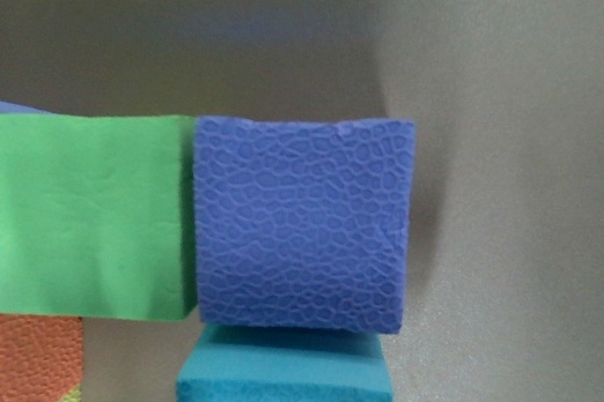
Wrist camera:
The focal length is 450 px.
Prompt: Would it be false to say the green block @ column 85, row 217 is to the right of the purple block @ column 303, row 222 from the camera's view?
Response: yes

Prompt: If you traced a finger across the picture starting from its right side, would it hit the orange block @ column 5, row 379 after the purple block @ column 303, row 222?
Response: yes

Prompt: Is less or more of the green block @ column 85, row 217 found on the photo's right half than on its left half?
Response: less

